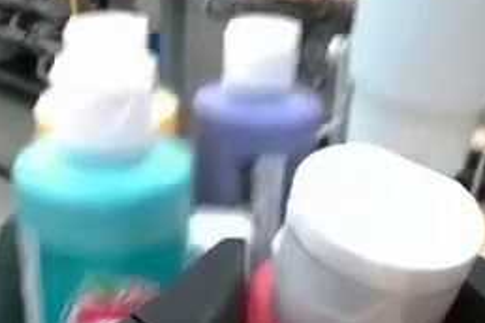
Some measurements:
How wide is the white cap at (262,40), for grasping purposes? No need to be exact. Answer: 3 centimetres, roughly.
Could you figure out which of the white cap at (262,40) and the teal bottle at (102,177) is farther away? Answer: The white cap, I'd say.
